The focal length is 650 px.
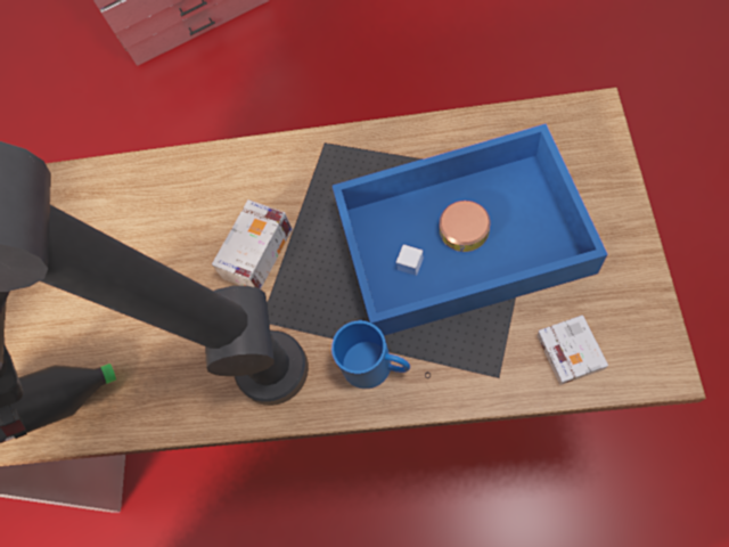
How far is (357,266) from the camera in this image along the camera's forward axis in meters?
1.038

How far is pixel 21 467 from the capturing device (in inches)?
55.07

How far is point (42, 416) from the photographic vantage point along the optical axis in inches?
39.23

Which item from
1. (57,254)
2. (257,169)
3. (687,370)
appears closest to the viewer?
(57,254)

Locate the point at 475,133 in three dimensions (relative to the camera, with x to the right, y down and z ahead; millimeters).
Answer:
(206, -259, 1201)

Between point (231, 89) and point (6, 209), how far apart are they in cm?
196.4

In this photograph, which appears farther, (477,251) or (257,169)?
(257,169)

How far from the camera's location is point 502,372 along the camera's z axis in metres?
1.016

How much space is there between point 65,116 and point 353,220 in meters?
1.746

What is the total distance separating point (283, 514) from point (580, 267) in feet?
3.724

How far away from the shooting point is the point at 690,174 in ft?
6.569

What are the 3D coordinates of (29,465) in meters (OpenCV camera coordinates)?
(-0.741, 0.424, 1.427)

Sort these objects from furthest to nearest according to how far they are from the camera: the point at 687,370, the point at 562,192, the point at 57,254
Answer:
the point at 562,192 > the point at 687,370 > the point at 57,254

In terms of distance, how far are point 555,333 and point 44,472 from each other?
3.906ft

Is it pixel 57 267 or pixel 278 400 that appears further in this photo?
pixel 278 400

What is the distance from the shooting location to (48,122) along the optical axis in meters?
2.418

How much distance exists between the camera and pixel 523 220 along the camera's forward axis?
111.4 centimetres

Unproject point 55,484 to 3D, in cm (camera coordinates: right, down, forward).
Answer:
(-72.5, 49.5, 151.5)

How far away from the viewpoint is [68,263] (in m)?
0.593

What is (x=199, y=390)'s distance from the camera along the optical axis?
106.6 centimetres

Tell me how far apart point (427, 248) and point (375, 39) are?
151.2 cm

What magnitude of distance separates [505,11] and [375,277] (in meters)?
1.655
